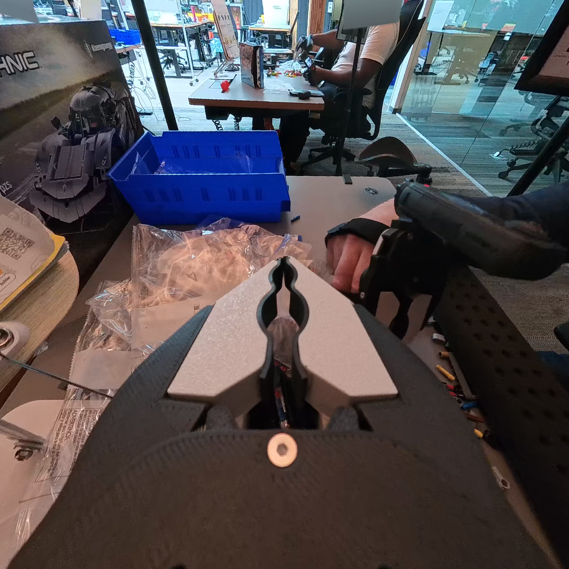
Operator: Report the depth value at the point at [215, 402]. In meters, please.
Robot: Roughly 0.062 m.
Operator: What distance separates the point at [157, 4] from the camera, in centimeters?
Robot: It's 372.5 cm away.
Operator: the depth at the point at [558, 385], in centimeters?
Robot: Maybe 25.8 cm.
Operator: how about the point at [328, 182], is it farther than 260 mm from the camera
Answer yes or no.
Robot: yes
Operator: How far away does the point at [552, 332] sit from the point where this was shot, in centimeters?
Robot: Somewhere near 115.6 cm.
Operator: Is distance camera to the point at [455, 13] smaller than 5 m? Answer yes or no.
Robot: yes
